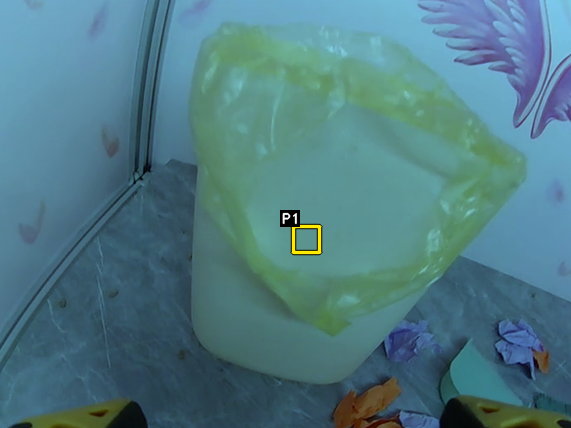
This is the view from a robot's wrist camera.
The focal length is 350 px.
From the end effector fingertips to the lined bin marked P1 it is 4.6 in.
